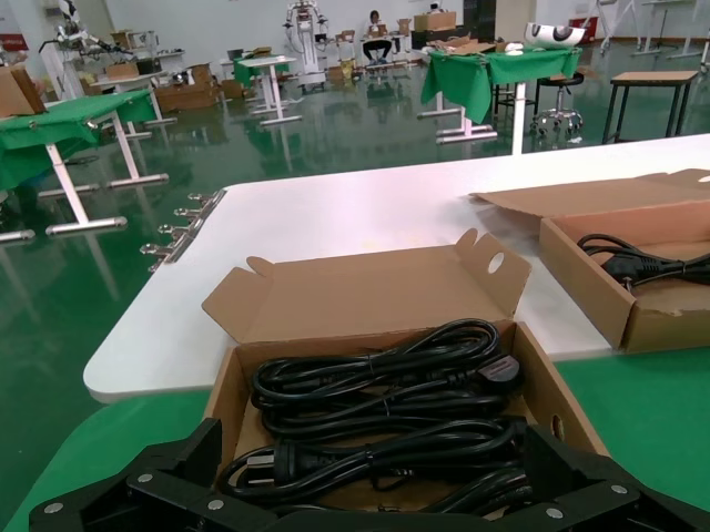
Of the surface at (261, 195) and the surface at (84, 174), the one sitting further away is the surface at (84, 174).
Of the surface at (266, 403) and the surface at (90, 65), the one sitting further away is the surface at (90, 65).
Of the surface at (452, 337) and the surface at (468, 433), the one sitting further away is the surface at (452, 337).
